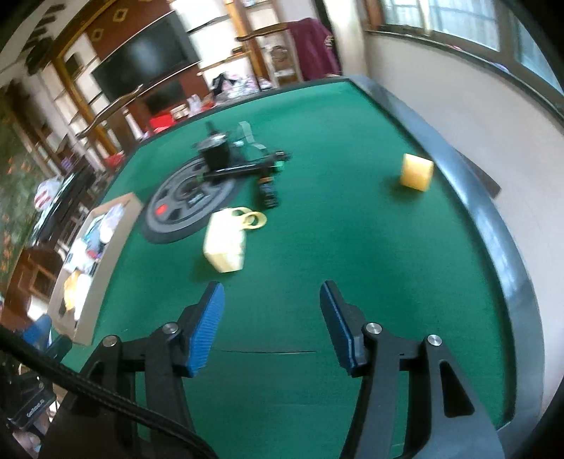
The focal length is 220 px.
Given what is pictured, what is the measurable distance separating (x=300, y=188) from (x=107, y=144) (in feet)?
9.952

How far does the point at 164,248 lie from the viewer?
0.296m

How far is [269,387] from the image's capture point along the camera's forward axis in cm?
15.4

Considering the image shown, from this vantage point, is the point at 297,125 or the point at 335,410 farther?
the point at 297,125

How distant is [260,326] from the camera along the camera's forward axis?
192 millimetres

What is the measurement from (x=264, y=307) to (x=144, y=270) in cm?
20.1

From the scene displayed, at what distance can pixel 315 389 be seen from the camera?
14.3 cm

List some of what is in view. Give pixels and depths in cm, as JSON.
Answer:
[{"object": "green table", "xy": [335, 230], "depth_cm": 23.0}, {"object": "black arm-like fixture", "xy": [247, 170], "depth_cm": 33.1}, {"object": "small yellow block", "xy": [417, 172], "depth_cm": 20.3}, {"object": "grey round weight plate", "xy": [190, 201], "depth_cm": 34.1}, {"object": "black cylinder", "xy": [215, 152], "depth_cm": 33.4}, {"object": "cardboard box", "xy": [106, 261], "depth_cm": 28.6}]

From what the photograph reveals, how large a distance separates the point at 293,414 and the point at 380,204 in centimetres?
23.6

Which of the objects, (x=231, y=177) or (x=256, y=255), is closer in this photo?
(x=256, y=255)

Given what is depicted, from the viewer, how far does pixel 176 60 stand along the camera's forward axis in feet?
4.744

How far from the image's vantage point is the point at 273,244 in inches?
9.57

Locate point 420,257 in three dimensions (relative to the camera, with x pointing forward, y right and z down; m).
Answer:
(0.179, 0.150, 0.025)

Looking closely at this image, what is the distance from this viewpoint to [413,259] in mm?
181

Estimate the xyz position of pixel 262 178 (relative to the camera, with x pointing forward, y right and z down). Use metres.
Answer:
(0.320, -0.013, -0.081)

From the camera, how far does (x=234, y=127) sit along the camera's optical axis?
1.569 ft

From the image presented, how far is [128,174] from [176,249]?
17.98 inches

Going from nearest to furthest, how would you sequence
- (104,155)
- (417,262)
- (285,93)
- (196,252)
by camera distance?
1. (417,262)
2. (196,252)
3. (285,93)
4. (104,155)
